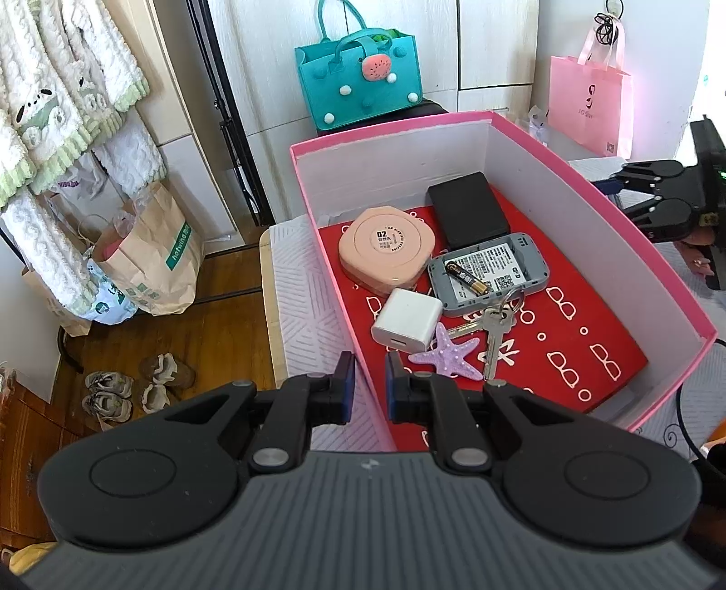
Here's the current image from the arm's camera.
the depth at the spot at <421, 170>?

12.8 inches

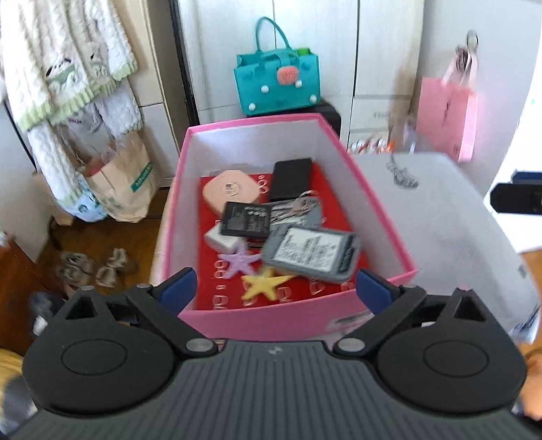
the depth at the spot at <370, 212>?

10.3 inches

